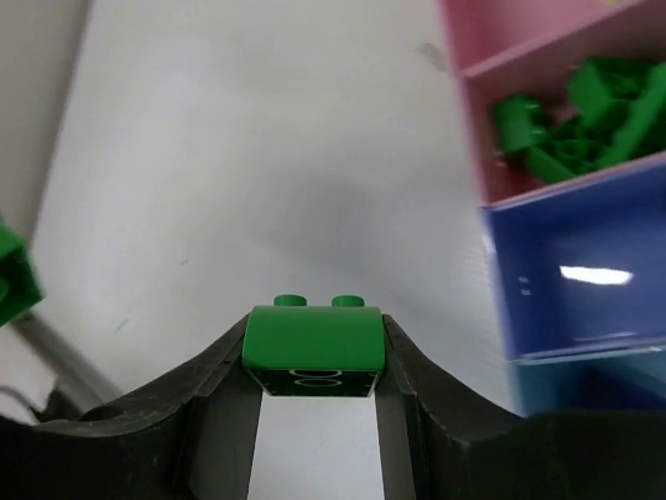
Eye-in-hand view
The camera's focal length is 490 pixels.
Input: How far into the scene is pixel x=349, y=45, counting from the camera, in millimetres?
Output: The camera is 398 mm from pixel x=349, y=45.
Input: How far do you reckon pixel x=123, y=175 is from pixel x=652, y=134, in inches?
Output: Somewhere around 20.8 in.
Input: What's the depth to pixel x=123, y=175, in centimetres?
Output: Somewhere near 57.6 cm.
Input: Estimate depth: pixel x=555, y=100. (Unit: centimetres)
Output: Its depth is about 28.7 cm.
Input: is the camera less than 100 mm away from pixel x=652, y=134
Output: no
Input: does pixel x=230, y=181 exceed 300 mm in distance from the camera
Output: yes
